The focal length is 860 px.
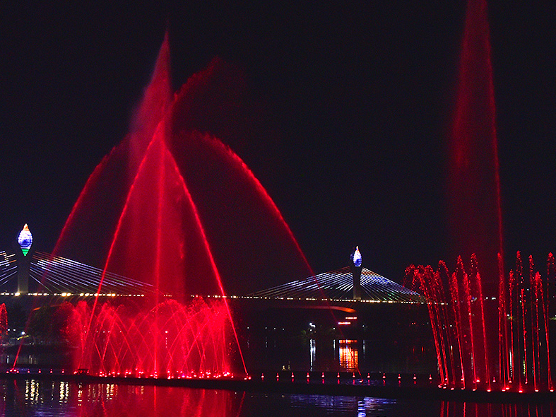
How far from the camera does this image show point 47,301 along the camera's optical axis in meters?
77.9

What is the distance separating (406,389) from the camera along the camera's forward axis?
2112 centimetres

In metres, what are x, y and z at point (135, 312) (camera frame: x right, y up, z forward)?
(-10.76, -7.90, 65.01)

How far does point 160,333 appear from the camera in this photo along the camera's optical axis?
36293 millimetres

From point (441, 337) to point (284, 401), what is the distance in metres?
30.3

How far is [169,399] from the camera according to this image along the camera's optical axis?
2084 cm

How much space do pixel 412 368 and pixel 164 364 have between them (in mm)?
10210

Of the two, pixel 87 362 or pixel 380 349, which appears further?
pixel 380 349

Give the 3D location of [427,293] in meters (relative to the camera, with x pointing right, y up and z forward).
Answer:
(7.60, -4.35, 44.39)

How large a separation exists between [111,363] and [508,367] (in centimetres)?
1620

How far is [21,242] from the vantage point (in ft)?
230

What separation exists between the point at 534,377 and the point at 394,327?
150 ft

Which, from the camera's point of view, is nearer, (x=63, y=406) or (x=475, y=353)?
(x=63, y=406)

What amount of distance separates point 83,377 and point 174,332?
13841 millimetres

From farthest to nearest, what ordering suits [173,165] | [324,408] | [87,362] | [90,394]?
[87,362], [173,165], [90,394], [324,408]

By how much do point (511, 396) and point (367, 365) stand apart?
822 inches

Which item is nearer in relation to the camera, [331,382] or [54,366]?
[331,382]

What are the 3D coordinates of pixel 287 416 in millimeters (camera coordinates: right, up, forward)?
(193, -4133, 17192)

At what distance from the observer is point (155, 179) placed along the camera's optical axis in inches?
1178

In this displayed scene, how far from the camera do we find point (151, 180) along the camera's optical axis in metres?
30.0

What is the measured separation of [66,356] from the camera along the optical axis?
48.6 meters

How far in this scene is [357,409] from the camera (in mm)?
18393

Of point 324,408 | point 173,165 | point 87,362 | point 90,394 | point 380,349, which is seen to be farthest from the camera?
point 380,349
